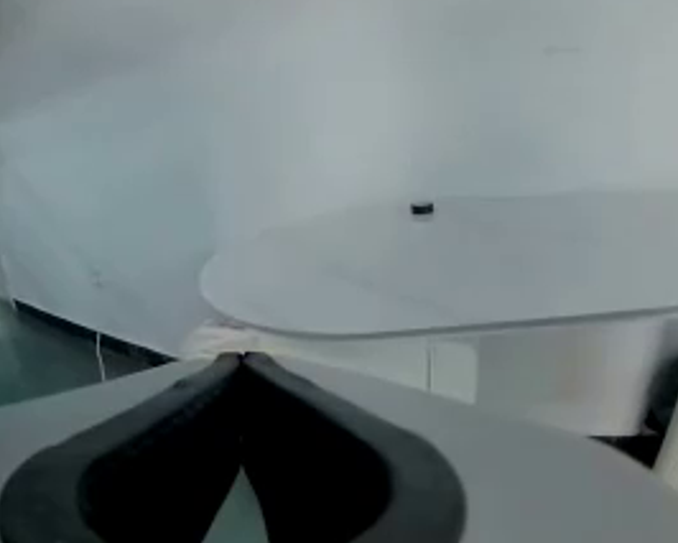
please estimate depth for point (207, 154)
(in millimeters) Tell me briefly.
In camera coordinates, point (207, 154) has a depth of 1113 mm.
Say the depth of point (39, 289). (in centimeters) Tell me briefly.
The range from the camera to point (39, 289) is 190.9 cm.
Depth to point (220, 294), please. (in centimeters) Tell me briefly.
The range from the camera to point (220, 294) is 56.6 cm.
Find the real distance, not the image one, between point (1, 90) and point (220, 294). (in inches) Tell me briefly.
The distance of point (1, 90) from point (220, 294) is about 84.4 in.
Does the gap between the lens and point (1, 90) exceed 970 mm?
Yep.
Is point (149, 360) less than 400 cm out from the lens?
Yep.
